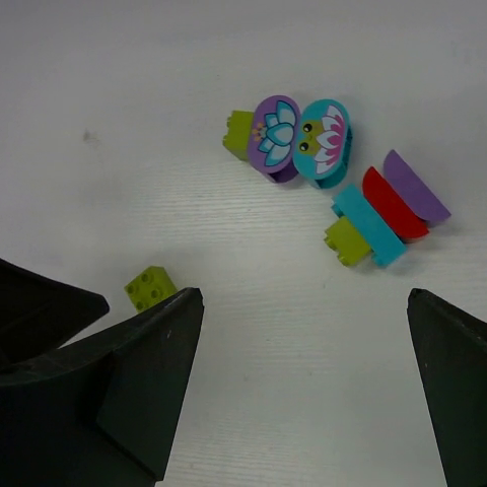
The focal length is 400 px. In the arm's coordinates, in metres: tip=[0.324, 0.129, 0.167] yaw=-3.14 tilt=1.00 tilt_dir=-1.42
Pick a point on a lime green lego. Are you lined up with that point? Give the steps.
Lime green lego: at (151, 286)
Going straight down, the gripper lands at: (353, 295)
Offset right in the picture ≈ -0.165 m
Offset up in the picture ≈ 0.007 m
Picture right, in the arm's axes = (cos(yaw), sin(yaw)) = (cos(-3.14), sin(-3.14)) = (-1.000, -0.002)
Picture up, in the arm's axes = (-sin(yaw), cos(yaw)) = (0.002, -1.000)
Move = offset right × picture right + offset up × picture up = -0.165 × (-1.000, -0.002) + 0.007 × (0.002, -1.000) = (0.165, -0.007) m
Target = tip + move = (0.324, 0.129) + (0.165, -0.007) = (0.489, 0.122) m
Length of the move = √(0.165² + (-0.007)²) = 0.165 m
Lined up (within 0.02 m)? 0.165 ≥ 0.02, so no
